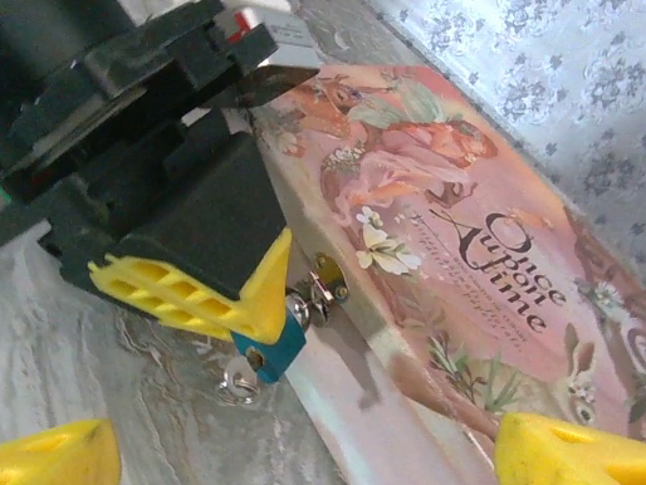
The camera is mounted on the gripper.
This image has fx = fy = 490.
From the viewpoint, the point at [445, 233] is farther than the point at [390, 290] by approximately four centimetres.
By my estimate, the point at [539, 411] is nineteen centimetres from the camera.
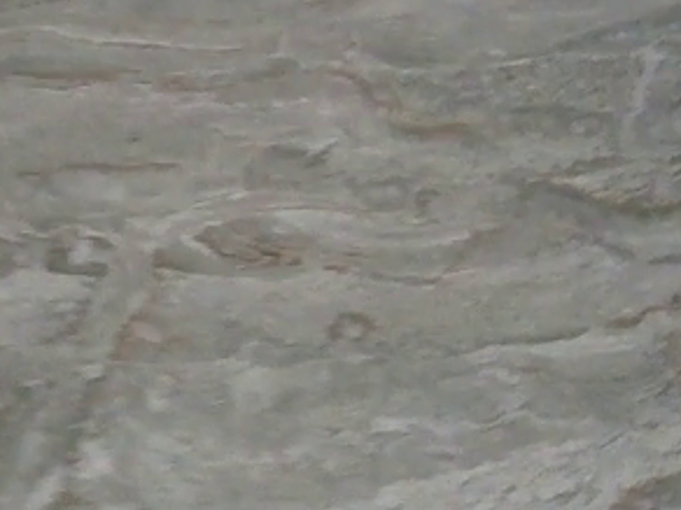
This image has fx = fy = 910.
By my estimate, the point at [264, 315] is thirty centimetres from the camera.
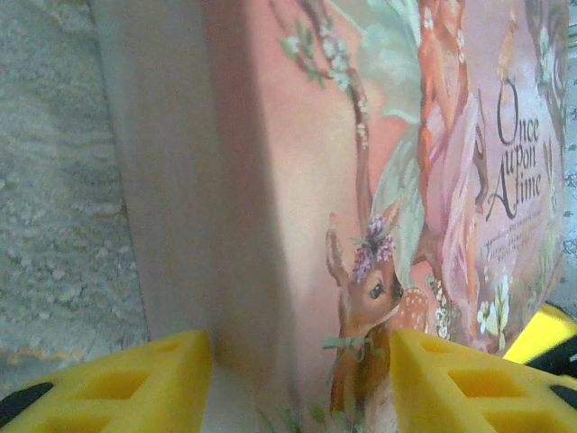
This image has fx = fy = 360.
By my estimate, the point at [442, 208] is eleven centimetres from the camera.
